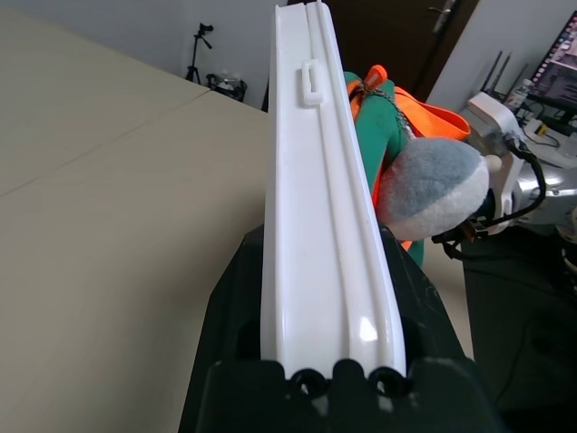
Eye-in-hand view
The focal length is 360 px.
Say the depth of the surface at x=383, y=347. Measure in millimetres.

Depth: 67 mm.

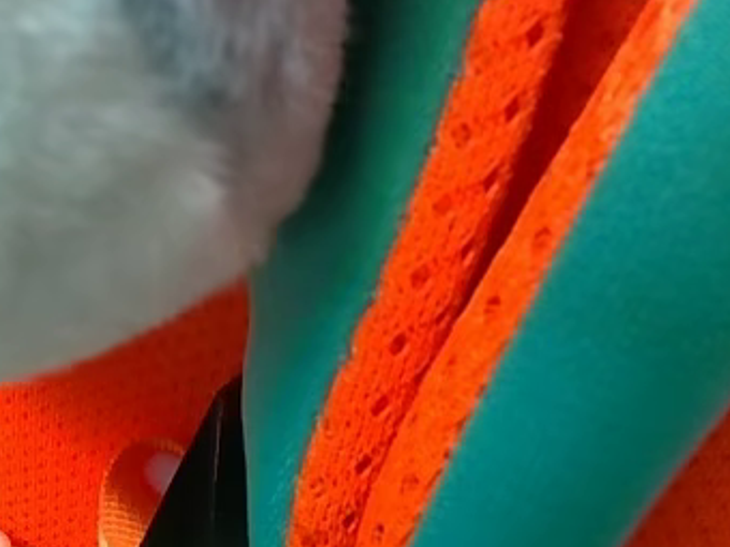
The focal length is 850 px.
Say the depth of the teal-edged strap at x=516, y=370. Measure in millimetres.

Depth: 61 mm.

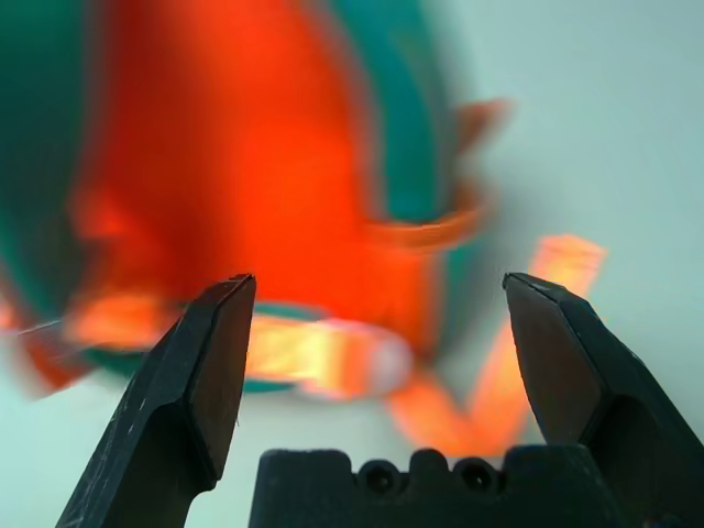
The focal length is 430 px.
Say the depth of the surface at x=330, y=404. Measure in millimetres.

Depth: 246 mm.

